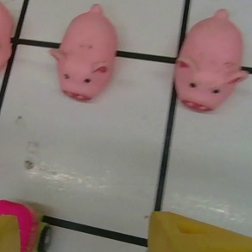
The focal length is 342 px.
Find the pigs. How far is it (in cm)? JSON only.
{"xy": [87, 52], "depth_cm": 17.8}
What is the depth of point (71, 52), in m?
0.179
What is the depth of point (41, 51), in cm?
21.0
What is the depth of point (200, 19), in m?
0.199
